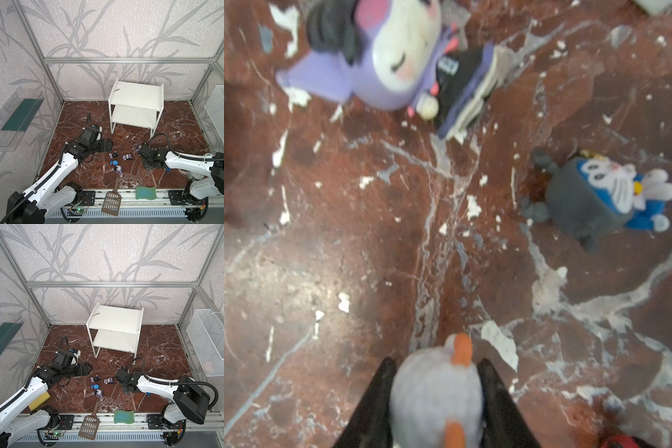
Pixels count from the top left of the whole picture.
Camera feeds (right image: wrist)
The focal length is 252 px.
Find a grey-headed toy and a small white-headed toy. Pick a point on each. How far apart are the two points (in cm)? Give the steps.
Grey-headed toy: at (587, 198), depth ≈ 8.6 cm
Small white-headed toy: at (434, 399), depth ≈ 6.6 cm
Offset across the image ≈ 7.3 cm
Depth offset = 8.6 - 6.6 = 2.0 cm
Distance = sqrt(offset across the image^2 + depth offset^2) = sqrt(7.3^2 + 2.0^2) = 7.6 cm
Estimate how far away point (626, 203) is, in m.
0.09
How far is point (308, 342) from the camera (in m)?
0.11
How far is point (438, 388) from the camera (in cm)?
6.7
